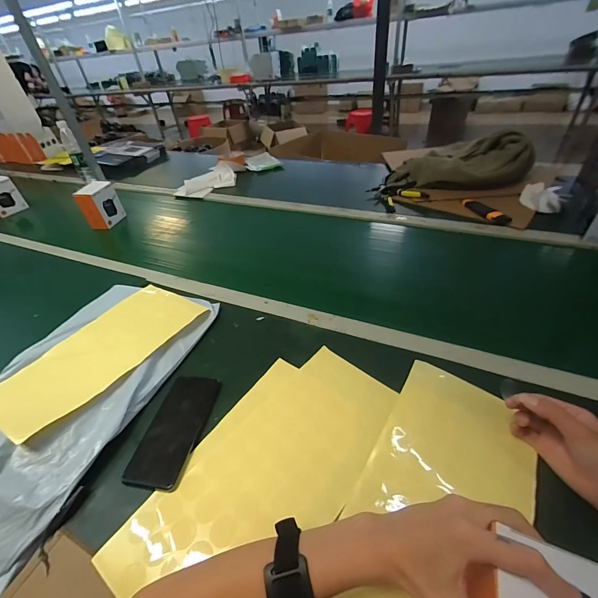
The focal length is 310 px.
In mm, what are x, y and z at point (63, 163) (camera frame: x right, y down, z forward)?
(-1213, -695, 1579)

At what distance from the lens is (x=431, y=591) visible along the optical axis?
21.5 centimetres

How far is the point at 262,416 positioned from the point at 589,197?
0.912 metres

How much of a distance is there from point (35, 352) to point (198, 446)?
1.138 feet

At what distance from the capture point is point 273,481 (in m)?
0.365

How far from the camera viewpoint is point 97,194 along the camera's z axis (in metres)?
0.937

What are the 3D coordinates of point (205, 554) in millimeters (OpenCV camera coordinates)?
(-97, 263, 316)

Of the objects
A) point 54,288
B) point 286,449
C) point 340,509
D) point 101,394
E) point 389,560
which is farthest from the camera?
point 54,288

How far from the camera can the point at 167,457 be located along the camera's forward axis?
0.392m

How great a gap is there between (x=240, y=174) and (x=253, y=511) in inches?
47.05

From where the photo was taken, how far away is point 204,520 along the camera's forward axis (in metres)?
0.341

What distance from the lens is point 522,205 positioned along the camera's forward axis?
83.3 centimetres

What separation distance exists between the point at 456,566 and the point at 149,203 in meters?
1.244

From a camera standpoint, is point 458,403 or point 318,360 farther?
point 318,360

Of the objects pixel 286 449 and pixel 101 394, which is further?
pixel 101 394

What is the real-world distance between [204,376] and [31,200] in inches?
52.81

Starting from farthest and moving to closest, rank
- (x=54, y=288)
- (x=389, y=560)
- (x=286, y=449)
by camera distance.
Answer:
(x=54, y=288)
(x=286, y=449)
(x=389, y=560)

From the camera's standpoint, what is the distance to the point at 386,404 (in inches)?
15.91

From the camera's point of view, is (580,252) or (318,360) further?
(580,252)

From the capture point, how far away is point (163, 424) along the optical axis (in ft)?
1.394

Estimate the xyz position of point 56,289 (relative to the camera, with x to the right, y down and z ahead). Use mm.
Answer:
(-571, -21, 723)

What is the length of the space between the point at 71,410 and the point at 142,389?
87mm

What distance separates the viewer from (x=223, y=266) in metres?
0.854
